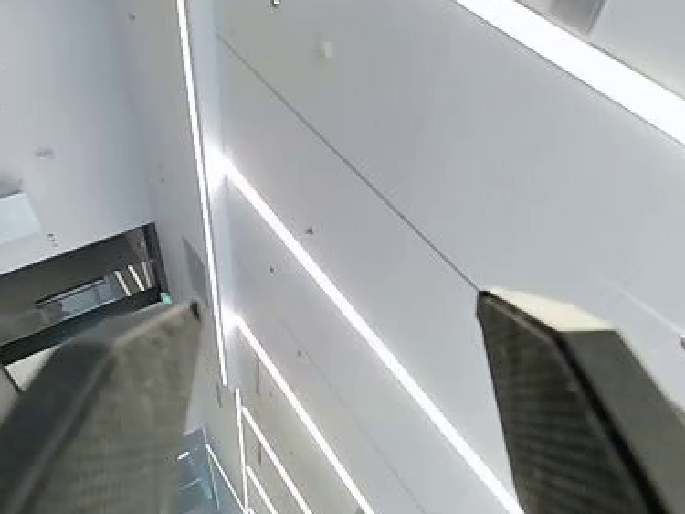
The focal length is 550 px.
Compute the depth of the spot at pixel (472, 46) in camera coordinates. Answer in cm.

190cm

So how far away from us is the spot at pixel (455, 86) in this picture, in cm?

200cm

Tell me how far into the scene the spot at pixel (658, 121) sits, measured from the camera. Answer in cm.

150cm

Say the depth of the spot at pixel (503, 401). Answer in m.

0.09m

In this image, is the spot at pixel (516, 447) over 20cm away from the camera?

Nope

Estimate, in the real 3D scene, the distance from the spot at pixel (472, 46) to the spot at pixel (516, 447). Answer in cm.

200cm

